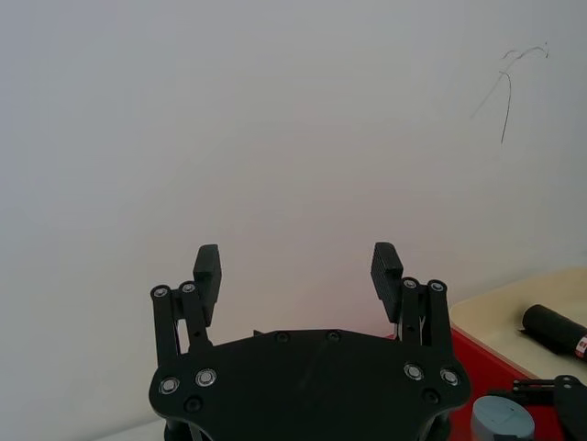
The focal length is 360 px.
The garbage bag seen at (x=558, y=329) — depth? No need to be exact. 57 centimeters, roughly.
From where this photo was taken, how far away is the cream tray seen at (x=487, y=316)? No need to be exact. The camera is 60 centimeters from the cream tray seen at (x=487, y=316).
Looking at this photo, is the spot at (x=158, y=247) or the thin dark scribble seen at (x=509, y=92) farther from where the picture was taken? The thin dark scribble seen at (x=509, y=92) is the more distant one.
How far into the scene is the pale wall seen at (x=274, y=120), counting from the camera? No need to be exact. Depth: 42 centimeters.
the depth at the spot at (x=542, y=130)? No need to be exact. Estimated at 60 centimeters.
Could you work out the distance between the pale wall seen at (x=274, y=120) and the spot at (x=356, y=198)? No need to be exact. It's about 16 centimeters.
